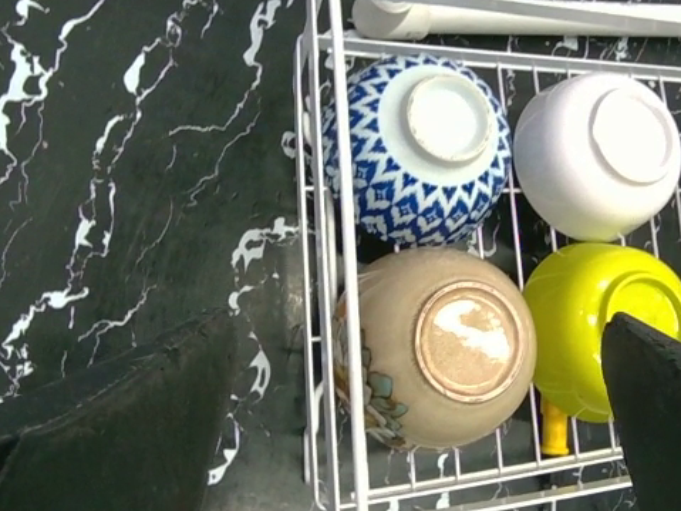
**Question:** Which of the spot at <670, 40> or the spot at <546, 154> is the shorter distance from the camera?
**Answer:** It looks like the spot at <546, 154> is nearer.

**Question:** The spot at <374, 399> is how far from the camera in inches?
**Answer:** About 11.7in.

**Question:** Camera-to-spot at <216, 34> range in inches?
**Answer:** 15.9in.

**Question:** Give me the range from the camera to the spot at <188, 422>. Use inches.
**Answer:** Roughly 5.0in.

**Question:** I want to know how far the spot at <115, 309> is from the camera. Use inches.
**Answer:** That's 14.3in.

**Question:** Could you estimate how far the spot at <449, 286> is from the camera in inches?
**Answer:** Somewhere near 11.5in.

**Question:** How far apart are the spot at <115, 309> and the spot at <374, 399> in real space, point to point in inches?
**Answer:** 6.3in

